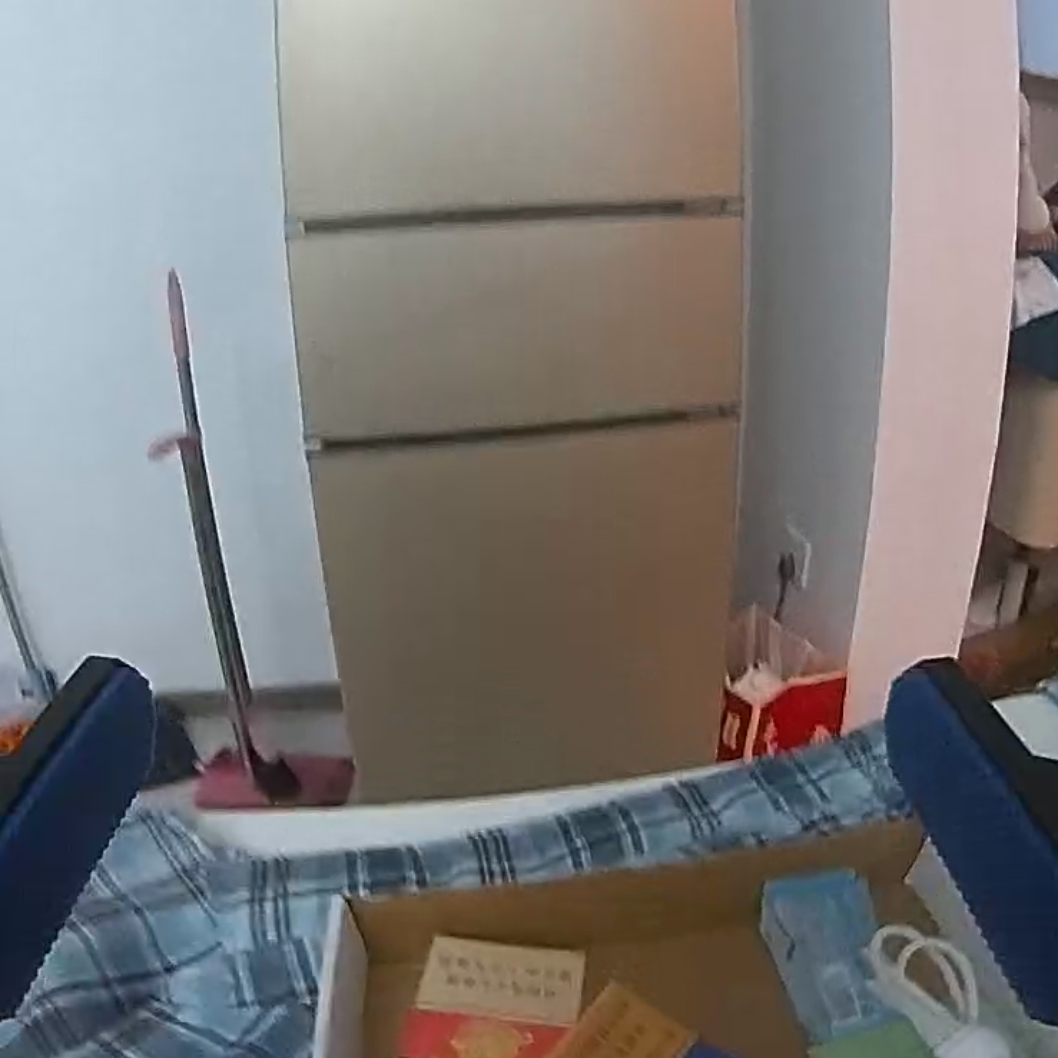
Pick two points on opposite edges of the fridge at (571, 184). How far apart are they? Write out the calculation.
True size ≈ 51.3 cm
Opposite edges: (286, 200), (741, 175)
Size in the image = √((741 − 286)² + (200 − 175)²) = 456 px
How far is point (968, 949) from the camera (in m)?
0.261
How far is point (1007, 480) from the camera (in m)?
1.341
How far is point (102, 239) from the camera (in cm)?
134.2
